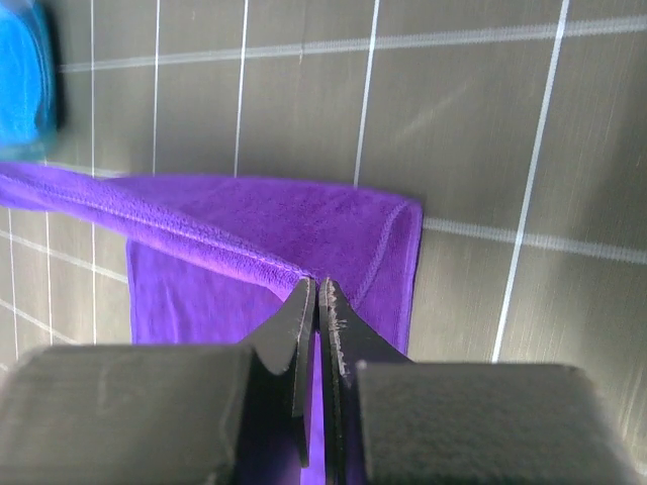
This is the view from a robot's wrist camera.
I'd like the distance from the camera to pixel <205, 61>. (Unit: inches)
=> Roughly 12.7 inches.
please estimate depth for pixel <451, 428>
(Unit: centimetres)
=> Maybe 3.0 centimetres.
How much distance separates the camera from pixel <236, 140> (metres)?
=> Roughly 0.315 metres from the viewpoint.
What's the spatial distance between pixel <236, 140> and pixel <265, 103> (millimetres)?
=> ~40 millimetres
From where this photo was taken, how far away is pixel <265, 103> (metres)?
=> Maybe 0.296 metres.
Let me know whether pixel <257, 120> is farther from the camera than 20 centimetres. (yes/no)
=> yes
